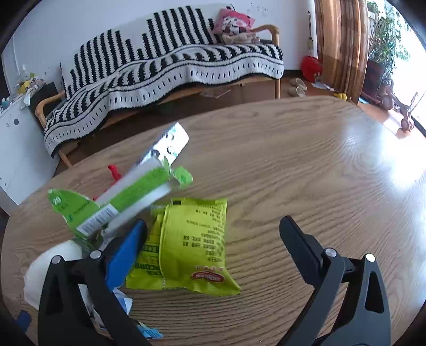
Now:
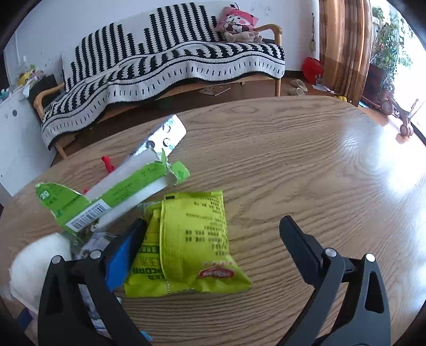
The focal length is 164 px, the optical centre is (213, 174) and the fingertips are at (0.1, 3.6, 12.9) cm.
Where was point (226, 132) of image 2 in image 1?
[227, 138]
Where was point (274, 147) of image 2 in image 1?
[273, 151]
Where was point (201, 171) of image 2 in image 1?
[204, 176]
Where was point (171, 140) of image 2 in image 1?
[174, 148]
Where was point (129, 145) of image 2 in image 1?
[134, 154]
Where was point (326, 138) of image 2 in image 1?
[324, 139]
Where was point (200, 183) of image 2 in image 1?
[204, 188]
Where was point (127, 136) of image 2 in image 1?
[131, 144]
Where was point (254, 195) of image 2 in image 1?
[256, 198]
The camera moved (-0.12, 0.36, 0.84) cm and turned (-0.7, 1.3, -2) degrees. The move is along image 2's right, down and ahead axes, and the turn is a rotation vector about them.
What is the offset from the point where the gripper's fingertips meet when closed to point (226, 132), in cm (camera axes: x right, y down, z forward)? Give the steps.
In image 1: (227, 138)
Lens distortion: small
Corrected for the turn = (227, 138) rotated by (0.7, -1.3, 2) degrees = (225, 136)
Disparity in y = 136 − 132 = 4 px, too small to triangulate
Depth ≈ 21.5 cm
Right of the camera = (x − centre x) × depth / focal length = (226 − 213) × 21.5 / 164 = 1.7 cm
Down from the camera = (y − centre y) × depth / focal length = (132 − 174) × 21.5 / 164 = -5.5 cm
From the fingertips = (right, down, depth) − fingertips = (1.7, -5.5, 21.5) − (0.1, 3.6, 12.9) = (1.6, -9.1, 8.6) cm
If I closed now, would that point be between the fingertips? no
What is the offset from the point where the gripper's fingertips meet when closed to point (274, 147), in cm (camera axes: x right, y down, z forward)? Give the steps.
In image 1: (273, 151)
Lens distortion: small
Corrected for the turn = (273, 151) rotated by (0.7, -1.3, 2) degrees = (270, 151)
Disparity in x = 270 − 274 = -4 px, too small to triangulate
Depth ≈ 18.9 cm
Right of the camera ≈ 7.4 cm
Down from the camera ≈ -3.3 cm
From the fingertips = (right, down, depth) − fingertips = (7.4, -3.3, 18.9) − (0.1, 3.6, 12.9) = (7.3, -6.9, 6.0) cm
If I closed now, would that point be between the fingertips? no
